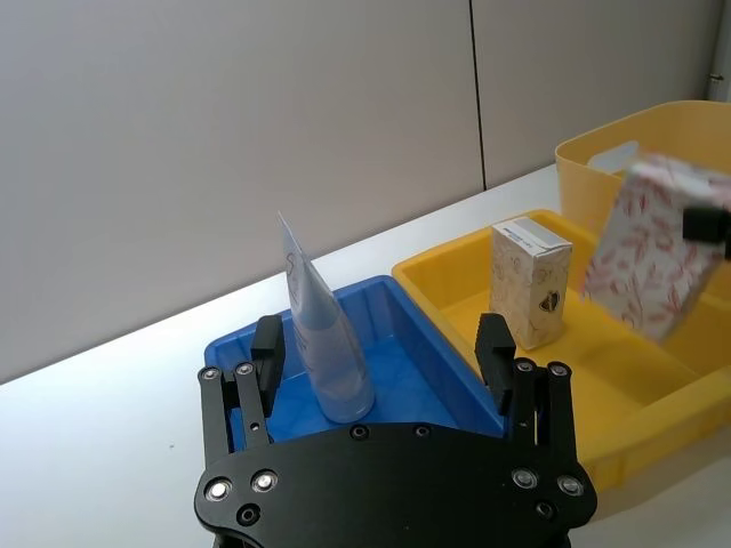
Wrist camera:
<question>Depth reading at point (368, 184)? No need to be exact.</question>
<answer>around 58 centimeters</answer>
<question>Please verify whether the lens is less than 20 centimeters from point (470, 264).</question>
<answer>no</answer>
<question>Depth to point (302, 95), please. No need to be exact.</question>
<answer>around 48 centimeters</answer>
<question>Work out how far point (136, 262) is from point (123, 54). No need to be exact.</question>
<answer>around 21 centimeters</answer>
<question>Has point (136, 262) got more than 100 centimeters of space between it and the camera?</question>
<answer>no</answer>
